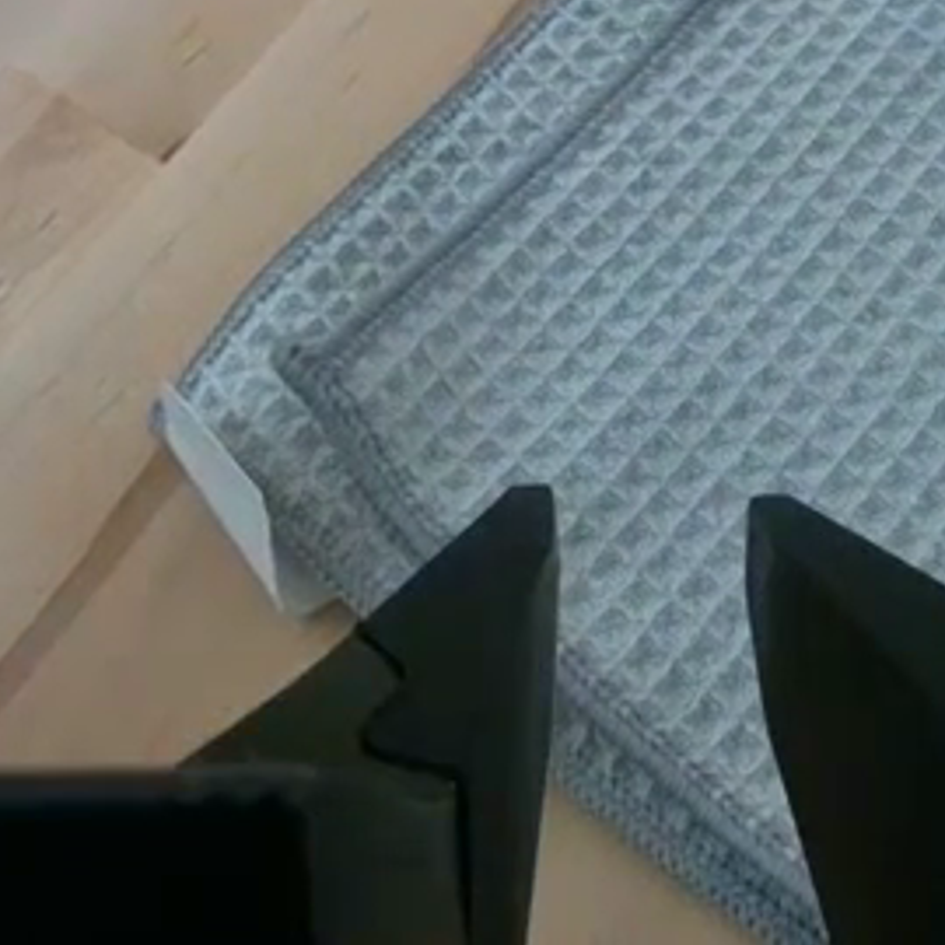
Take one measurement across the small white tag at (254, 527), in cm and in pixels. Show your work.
Physical size ≈ 4.8 cm
Endpoints: (161, 392), (312, 611)
Size in pixels = √((312 - 161)² + (611 - 392)²) = 266 px
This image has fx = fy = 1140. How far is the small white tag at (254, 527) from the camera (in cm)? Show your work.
Distance = focal length · physical size / size in pixels = 1140 · 4.8 / 266 = 20.6 cm
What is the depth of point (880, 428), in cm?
19.6
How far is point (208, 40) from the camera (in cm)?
23.0
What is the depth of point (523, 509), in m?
0.103
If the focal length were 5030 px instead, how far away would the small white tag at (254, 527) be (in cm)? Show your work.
Distance = focal length · physical size / size in pixels = 5030 · 4.8 / 266 = 90.8 cm
